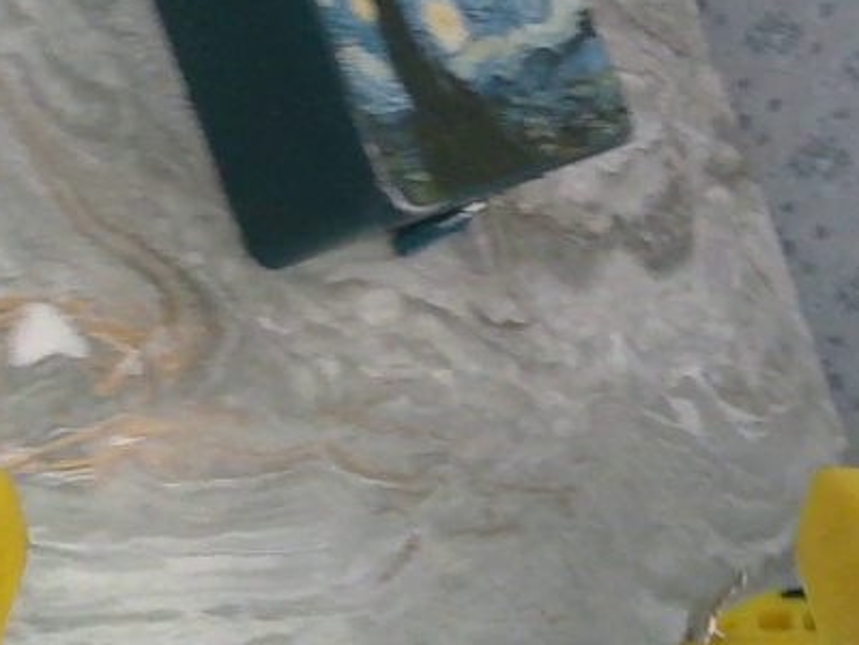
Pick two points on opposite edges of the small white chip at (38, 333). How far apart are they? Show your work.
Physical span ≈ 1.8 cm
Opposite edges: (10, 337), (76, 328)
Span in pixels = √((76 − 10)² + (337 − 328)²) = 67 px
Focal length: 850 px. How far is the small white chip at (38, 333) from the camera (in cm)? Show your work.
Distance from the camera = focal length × physical span ÷ span in pixels = 850 × 1.8 ÷ 67 = 22.8 cm
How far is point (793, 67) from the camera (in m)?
0.717
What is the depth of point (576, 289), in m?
0.437
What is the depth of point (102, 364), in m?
0.247
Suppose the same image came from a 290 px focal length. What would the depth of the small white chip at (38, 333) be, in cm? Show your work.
Distance from the camera = focal length × physical span ÷ span in pixels = 290 × 1.8 ÷ 67 = 7.8 cm
